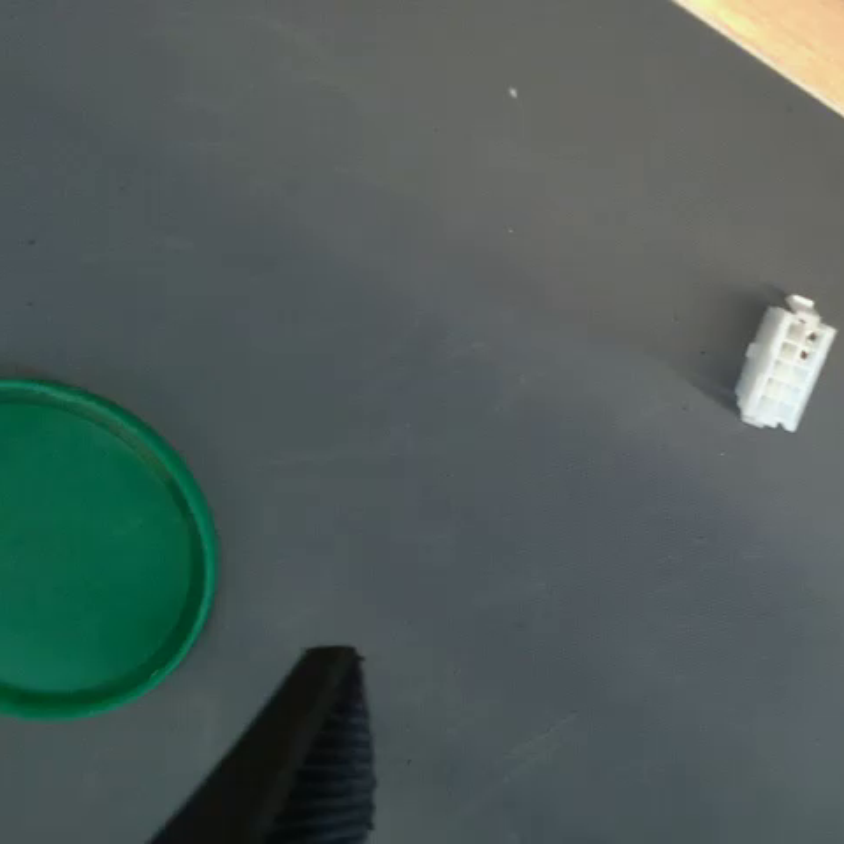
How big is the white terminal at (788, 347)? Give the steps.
Physical size ≈ 3.2 cm
Opposite edges: (756, 427), (808, 300)
Size in the image = √((808 - 756)² + (427 - 300)²) = 137 px
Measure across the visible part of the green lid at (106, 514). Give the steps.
Physical size ≈ 7.9 cm
Opposite edges: (106, 401), (106, 707)
Size in the image = 707 - 401 = 306 px
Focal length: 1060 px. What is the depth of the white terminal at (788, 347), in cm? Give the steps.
Distance = focal length × physical size / size in the image = 1060 × 3.2 / 137 = 24.8 cm
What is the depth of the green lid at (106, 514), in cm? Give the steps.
Distance = focal length × physical size / size in the image = 1060 × 7.9 / 306 = 27.4 cm
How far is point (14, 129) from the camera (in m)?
0.25
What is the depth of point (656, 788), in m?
0.28
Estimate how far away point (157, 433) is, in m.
0.26
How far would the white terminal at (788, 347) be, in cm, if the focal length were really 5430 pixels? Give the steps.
Distance = focal length × physical size / size in the image = 5430 × 3.2 / 137 = 126.8 cm
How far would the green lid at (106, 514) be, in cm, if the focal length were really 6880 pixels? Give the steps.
Distance = focal length × physical size / size in the image = 6880 × 7.9 / 306 = 177.6 cm
